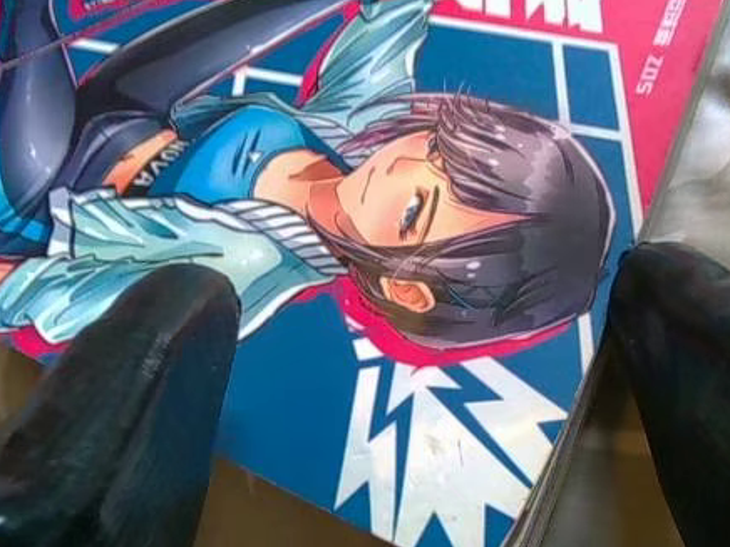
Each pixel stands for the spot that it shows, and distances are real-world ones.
[request] Distance between pixel column 449, row 434 and pixel column 295, row 253 please
A rough figure will do.
[reply] About 4 centimetres
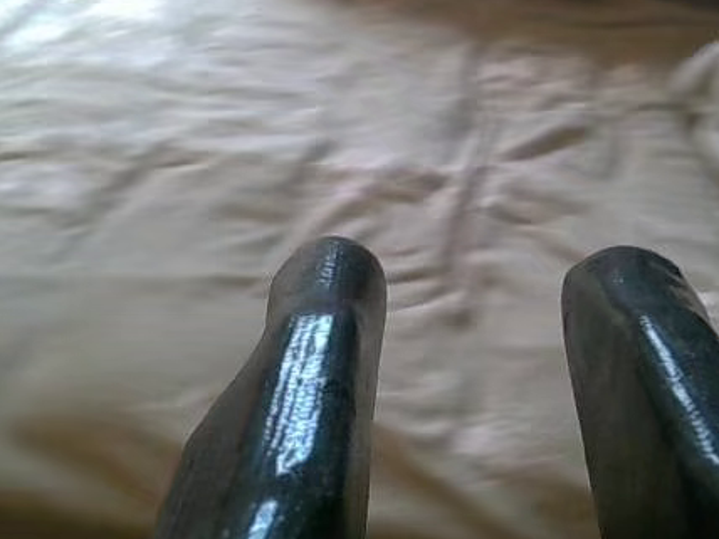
[request] Distance between pixel column 519, row 64 and pixel column 68, row 455 please
A rough figure will do.
[reply] About 55 centimetres
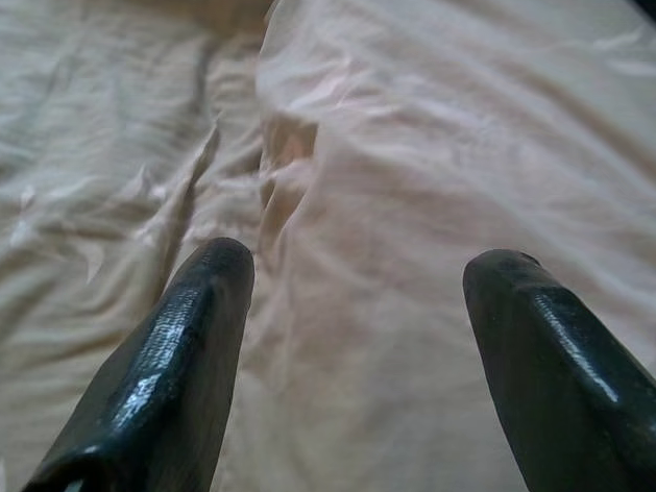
[request] Distance between pixel column 108, row 208 and pixel column 360, row 333 please
A rough figure will do.
[reply] About 22 centimetres
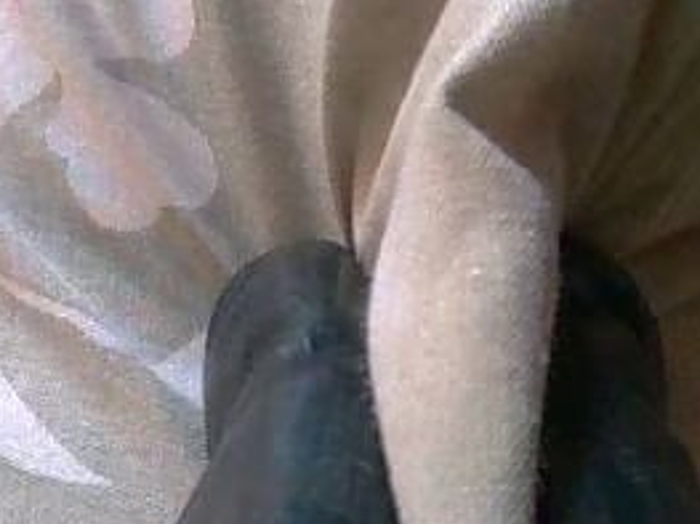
[request] Distance between pixel column 350, row 453 and pixel column 243, row 301 please
A rough figure will do.
[reply] About 2 centimetres
